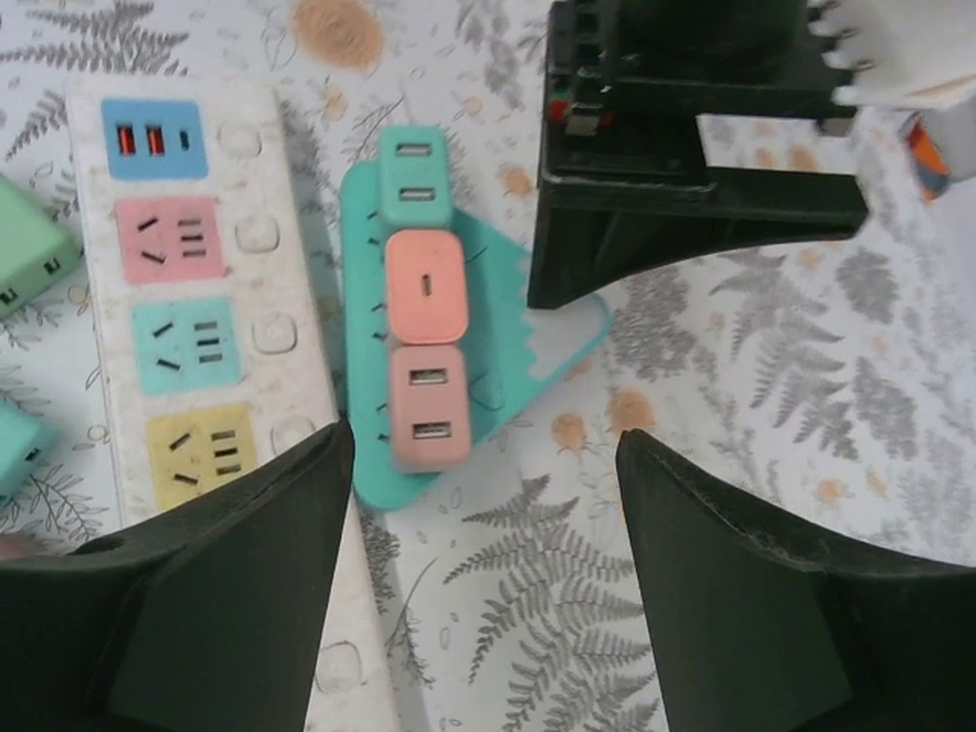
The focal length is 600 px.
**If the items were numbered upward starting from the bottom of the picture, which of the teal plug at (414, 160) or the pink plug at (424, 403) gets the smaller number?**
the pink plug

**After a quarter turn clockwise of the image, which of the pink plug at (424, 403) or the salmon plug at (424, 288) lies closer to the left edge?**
the pink plug

